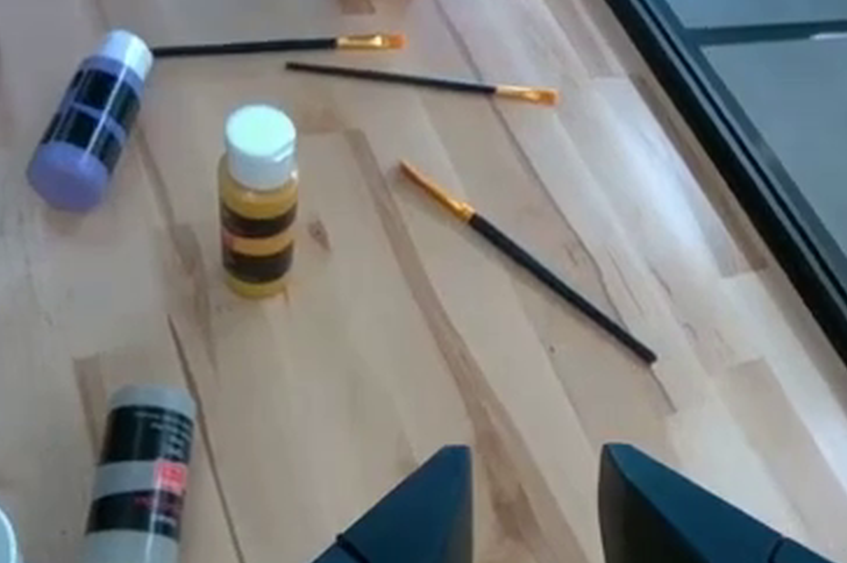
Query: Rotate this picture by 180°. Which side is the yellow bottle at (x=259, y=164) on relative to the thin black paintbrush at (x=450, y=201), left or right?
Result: right
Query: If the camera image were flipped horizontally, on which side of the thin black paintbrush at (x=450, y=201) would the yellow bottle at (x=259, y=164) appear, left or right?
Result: right
